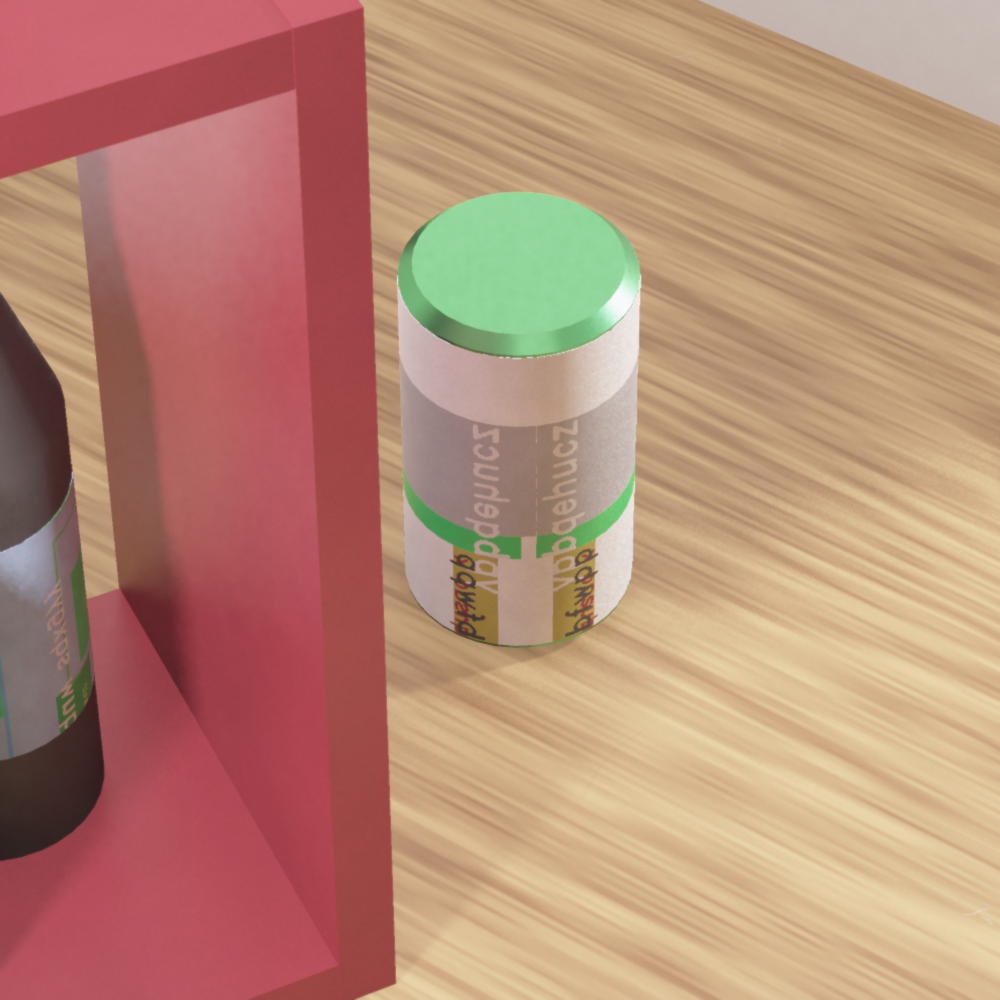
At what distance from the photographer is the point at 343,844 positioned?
3.373 feet

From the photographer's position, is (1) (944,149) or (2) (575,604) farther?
(1) (944,149)

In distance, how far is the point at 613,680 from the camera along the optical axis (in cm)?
115.5

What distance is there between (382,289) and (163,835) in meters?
0.244

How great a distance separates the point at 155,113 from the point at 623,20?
0.546 m

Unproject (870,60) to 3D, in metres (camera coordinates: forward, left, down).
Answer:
(1.421, -0.130, -0.154)

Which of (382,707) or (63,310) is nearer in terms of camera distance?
(382,707)

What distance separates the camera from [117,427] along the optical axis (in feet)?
3.603

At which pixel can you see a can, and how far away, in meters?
[518,417], 1.094 meters

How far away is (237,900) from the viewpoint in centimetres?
107.7

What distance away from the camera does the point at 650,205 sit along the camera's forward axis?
51.21 inches

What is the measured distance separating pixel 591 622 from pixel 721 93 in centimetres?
25.1

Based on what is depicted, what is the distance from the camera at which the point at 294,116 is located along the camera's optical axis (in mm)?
860

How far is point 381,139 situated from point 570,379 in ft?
0.846

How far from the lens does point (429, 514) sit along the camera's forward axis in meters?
1.136

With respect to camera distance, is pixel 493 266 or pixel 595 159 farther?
pixel 595 159

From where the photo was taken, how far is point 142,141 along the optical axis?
980 mm

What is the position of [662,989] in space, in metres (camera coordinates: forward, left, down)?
(1.076, -0.043, 0.130)
